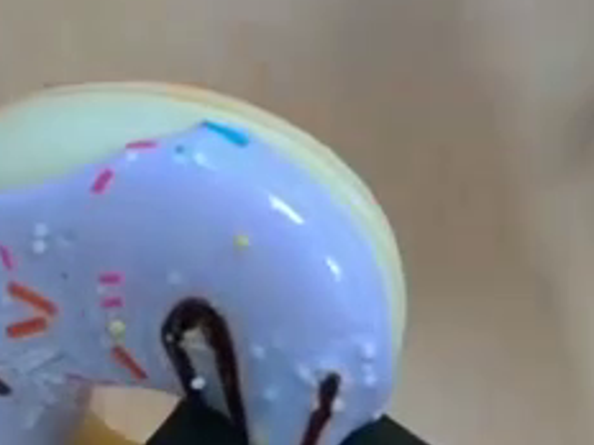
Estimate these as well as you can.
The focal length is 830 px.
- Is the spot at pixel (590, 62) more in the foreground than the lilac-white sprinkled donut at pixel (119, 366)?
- No.
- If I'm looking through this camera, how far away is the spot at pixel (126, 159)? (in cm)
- 9 cm.
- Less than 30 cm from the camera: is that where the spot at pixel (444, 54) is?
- Yes.
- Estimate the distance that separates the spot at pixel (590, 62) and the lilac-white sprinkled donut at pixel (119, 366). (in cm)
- 10 cm.
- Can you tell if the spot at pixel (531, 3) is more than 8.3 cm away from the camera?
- Yes.
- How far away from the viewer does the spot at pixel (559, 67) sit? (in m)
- 0.15 m.
